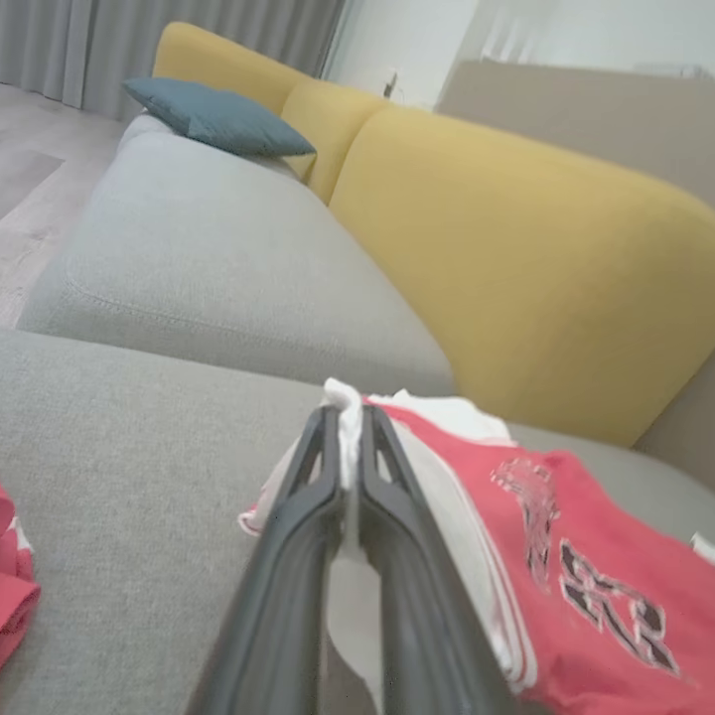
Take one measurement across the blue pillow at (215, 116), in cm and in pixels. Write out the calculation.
Physical size: about 64.9 cm
Endpoints: (123, 84), (314, 151)
Apparent size = sqrt((314 - 123)^2 + (151 - 84)^2) = 202 px
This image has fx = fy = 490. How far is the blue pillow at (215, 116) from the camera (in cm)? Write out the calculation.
Depth = focal length * physical size / apparent size = 490 * 64.9 / 202 = 157.4 cm
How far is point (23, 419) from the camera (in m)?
0.27
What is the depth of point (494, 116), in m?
1.39
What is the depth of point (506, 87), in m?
1.36
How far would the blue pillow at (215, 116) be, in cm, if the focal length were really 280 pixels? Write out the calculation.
Depth = focal length * physical size / apparent size = 280 * 64.9 / 202 = 90.0 cm
